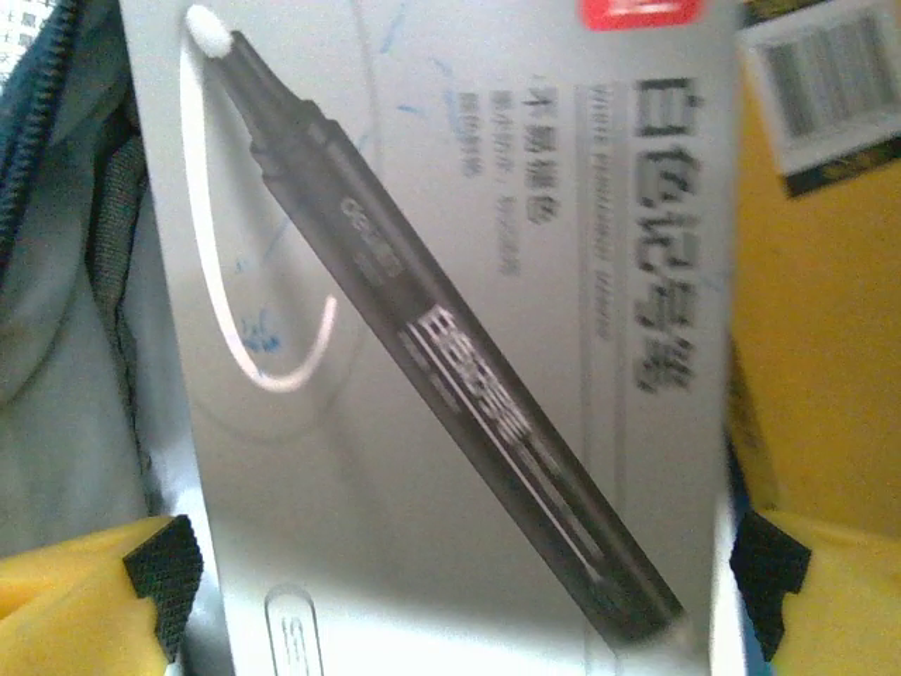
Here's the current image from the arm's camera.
If the image were flipped vertically, which would be further left, the book at pixel (831, 366) or the packet at pixel (465, 282)? the packet
If the book at pixel (831, 366) shifted slightly left in the frame, would the horizontal distance between the book at pixel (831, 366) and the packet at pixel (465, 282) shrink? yes
